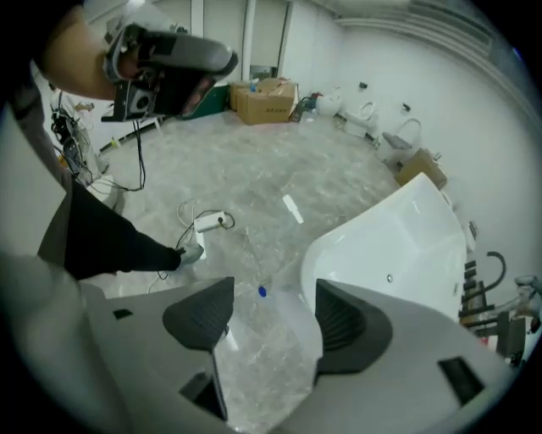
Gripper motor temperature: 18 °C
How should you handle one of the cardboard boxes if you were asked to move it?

Support it from underneath and keep it level so that nothing inside spills out.

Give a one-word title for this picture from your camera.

Bathroom

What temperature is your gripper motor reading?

My gripper motor is reading 18 °C.

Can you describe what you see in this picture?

A wide-angle view past two dark gripper fingers shows a room with a shiny grey floor, a white tub, toilets along the wall, cardboard boxes, loose cables, and a person's arm on the left with a device strapped to it.

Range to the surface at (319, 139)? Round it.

68 in

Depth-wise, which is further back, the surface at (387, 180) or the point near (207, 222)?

the surface at (387, 180)

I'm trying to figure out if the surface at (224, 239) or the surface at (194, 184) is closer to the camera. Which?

the surface at (224, 239)

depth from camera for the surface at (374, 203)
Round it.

47 in

